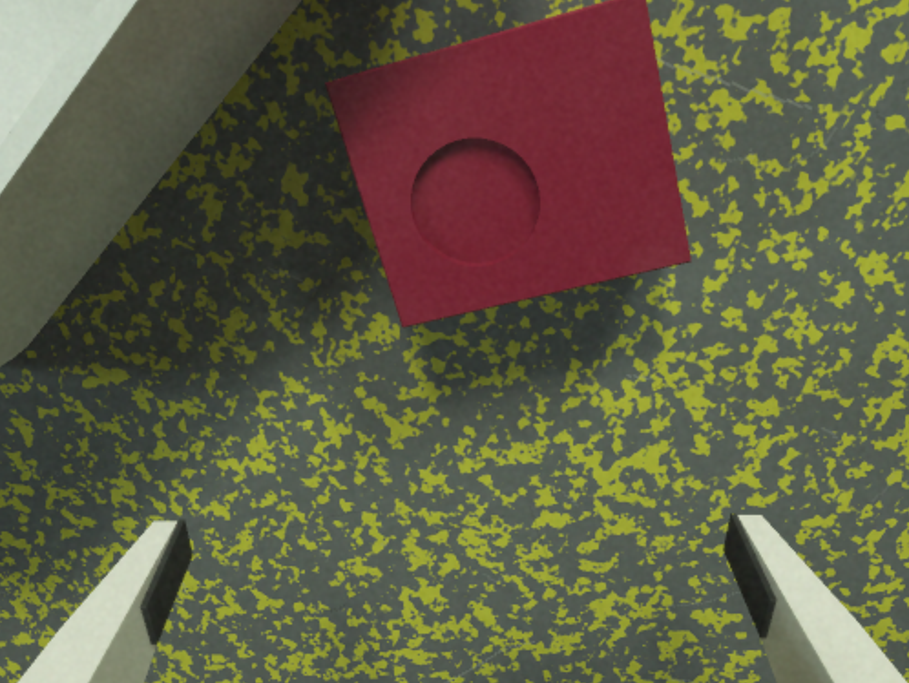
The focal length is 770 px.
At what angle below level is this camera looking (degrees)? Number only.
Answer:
67
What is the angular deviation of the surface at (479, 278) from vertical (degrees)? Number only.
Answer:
90
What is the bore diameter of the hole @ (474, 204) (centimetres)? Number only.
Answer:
3
